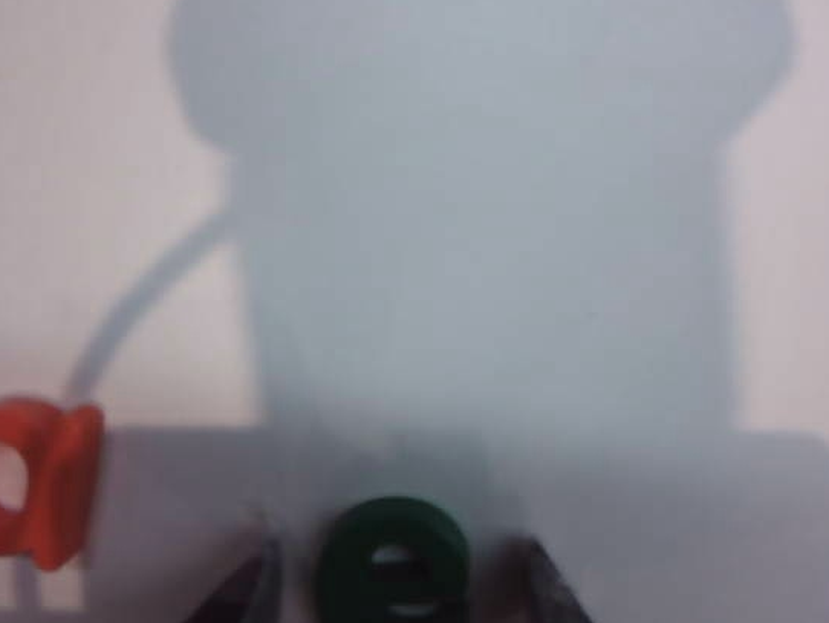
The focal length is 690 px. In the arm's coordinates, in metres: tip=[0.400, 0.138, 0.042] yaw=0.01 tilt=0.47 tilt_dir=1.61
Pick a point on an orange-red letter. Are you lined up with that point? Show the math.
Orange-red letter: at (29, 479)
Where the gripper would land: (401, 554)
Gap right in the image ≈ -0.051 m
Gap up in the image ≈ 0.010 m
Image right, in the arm's axes = (cos(yaw), sin(yaw)) = (cos(0.01), sin(0.01)) = (1.000, 0.010)
Image up, in the arm's axes = (-sin(yaw), cos(yaw)) = (-0.010, 1.000)
Move = gap right × image right + gap up × image up = -0.051 × (1.000, 0.010) + 0.010 × (-0.010, 1.000) = (-0.051, 0.009) m
Target = tip + move = (0.400, 0.138) + (-0.051, 0.009) = (0.349, 0.147) m
Length of the move = √((-0.051)² + 0.009²) = 0.052 m
Lined up (within 0.02 m)? 0.052 ≥ 0.02, so no
